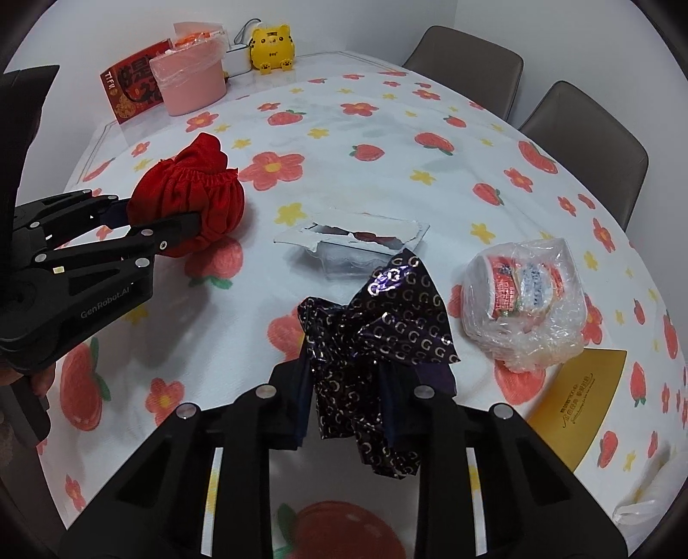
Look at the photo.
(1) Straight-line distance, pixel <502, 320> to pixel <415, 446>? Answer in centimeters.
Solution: 9
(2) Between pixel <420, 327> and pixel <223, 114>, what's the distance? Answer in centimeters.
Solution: 41
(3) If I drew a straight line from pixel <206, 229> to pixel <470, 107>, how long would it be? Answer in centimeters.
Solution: 48
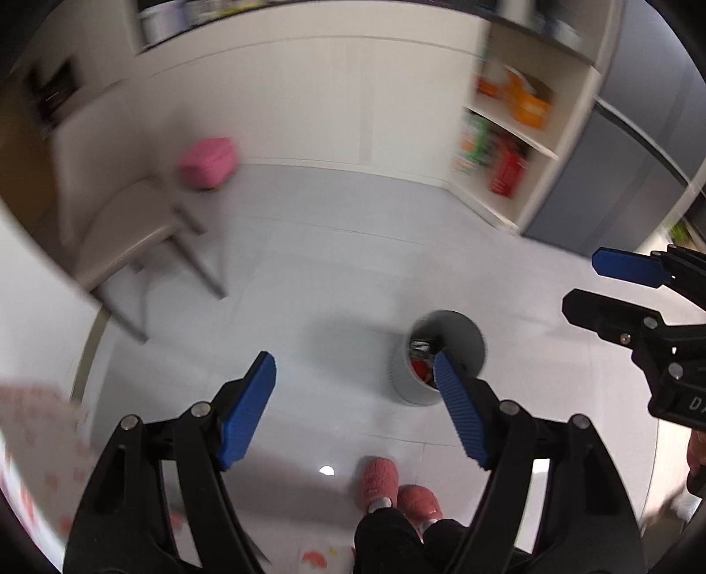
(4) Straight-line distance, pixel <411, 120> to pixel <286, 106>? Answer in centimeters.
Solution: 59
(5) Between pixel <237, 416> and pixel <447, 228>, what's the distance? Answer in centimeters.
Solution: 121
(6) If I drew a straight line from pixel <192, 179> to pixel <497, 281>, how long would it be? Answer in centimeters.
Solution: 162
